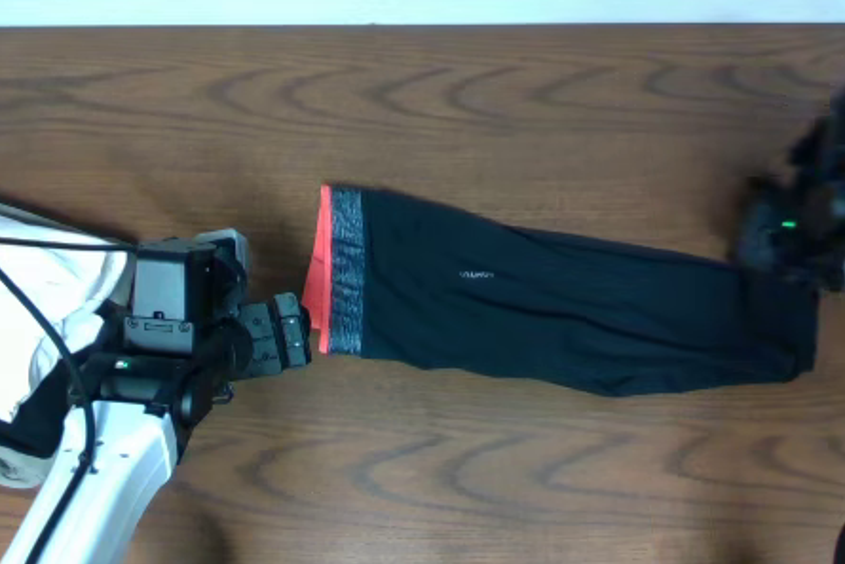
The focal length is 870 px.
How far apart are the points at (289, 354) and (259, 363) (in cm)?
2.9
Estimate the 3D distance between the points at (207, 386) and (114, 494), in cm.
13.7
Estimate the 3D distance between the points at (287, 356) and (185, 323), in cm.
15.2
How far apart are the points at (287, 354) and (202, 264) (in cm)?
14.8
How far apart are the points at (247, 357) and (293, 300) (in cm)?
6.4
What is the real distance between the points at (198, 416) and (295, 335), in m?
0.164
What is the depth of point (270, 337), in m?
0.741
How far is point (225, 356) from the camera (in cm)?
69.7
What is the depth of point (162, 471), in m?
0.568
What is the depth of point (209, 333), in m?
0.694
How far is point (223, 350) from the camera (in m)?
0.696
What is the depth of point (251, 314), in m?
0.741
